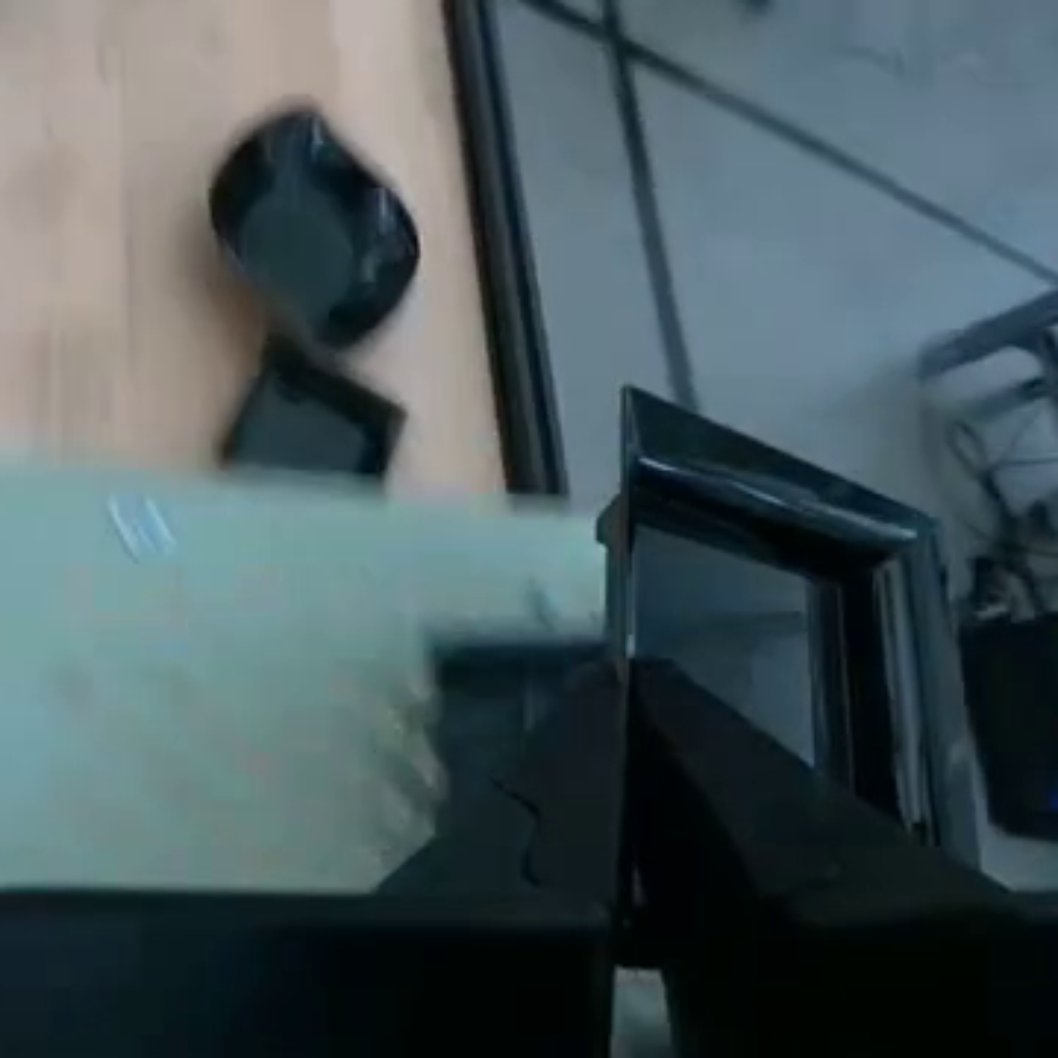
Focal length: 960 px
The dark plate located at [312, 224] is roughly 8.2 centimetres across.
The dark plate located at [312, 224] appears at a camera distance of 36.9 centimetres.
